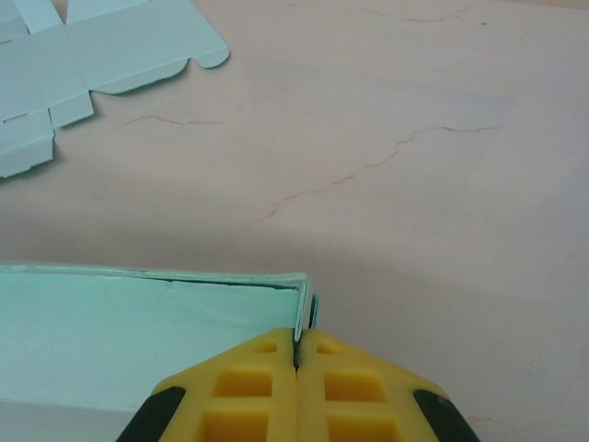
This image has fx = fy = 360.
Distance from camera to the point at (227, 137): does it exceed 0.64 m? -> nope
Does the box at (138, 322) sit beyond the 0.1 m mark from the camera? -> yep
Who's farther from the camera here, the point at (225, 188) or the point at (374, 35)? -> the point at (374, 35)
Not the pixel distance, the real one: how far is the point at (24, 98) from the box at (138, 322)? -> 0.286 m
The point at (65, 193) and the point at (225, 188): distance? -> 0.122 m
